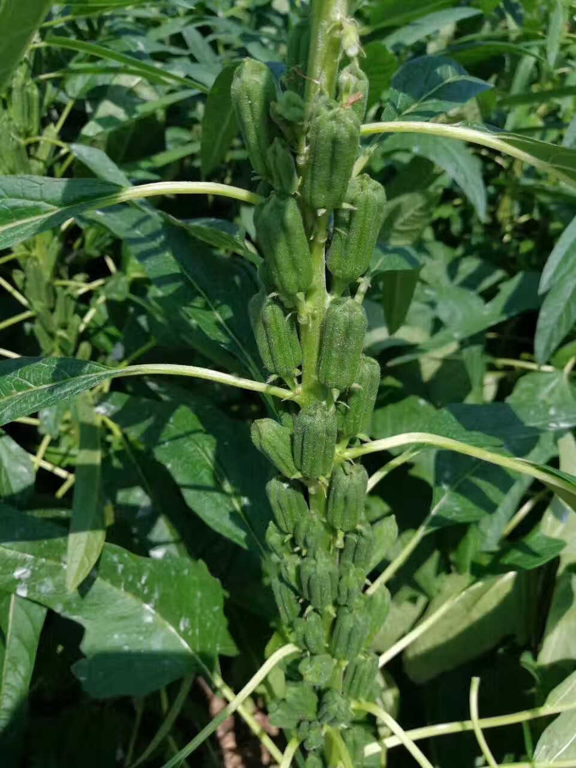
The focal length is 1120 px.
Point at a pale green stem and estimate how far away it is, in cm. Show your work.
Location: (207, 376)
Edges: (114, 372), (298, 395)
Span in the image = √((298 - 114)² + (395 - 372)²) = 185 px
Physical span ≈ 4.5 cm
Depth = focal length × physical span / span in the image = 1120 × 4.5 / 185 = 27.2 cm
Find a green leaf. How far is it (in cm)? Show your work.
Location: (86, 499)
Edges: (75, 588), (90, 398)
Span in the image = √((90 - 75)² + (588 - 398)²) = 191 px
Physical span ≈ 5.8 cm
Depth = focal length × physical span / span in the image = 1120 × 5.8 / 191 = 34.0 cm
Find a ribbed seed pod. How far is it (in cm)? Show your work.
Location: (255, 109)
Edges: (250, 58), (261, 175)
Span in the image = √((261 - 250)² + (175 - 58)²) = 118 px
Physical span ≈ 2.6 cm
Depth = focal length × physical span / span in the image = 1120 × 2.6 / 118 = 24.7 cm
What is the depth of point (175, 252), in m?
0.34
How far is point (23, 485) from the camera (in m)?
0.38
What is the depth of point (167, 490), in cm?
40.2
